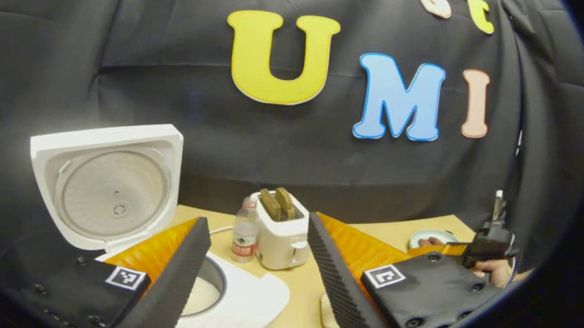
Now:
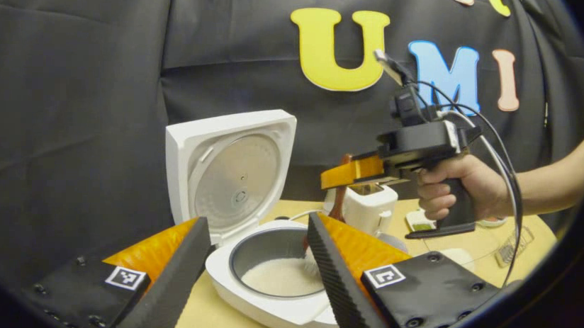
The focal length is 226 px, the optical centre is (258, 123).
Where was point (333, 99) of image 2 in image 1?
[265, 112]
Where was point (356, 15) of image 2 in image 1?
[301, 21]
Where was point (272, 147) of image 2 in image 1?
[152, 164]
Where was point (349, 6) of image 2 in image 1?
[296, 9]
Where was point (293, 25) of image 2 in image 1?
[228, 28]
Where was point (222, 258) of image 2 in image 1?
hidden
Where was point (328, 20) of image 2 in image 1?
[268, 24]
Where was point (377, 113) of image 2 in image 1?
[314, 130]
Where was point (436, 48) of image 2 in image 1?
[394, 63]
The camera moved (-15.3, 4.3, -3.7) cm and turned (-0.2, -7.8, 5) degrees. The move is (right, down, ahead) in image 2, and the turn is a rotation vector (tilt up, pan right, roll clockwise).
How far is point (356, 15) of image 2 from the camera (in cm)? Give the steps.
In image 1: (301, 21)
Lens distortion: too large to triangulate
Depth: about 66.9 cm
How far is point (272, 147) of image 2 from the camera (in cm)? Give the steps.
In image 1: (152, 164)
Lens distortion: too large to triangulate
Depth: about 41.2 cm
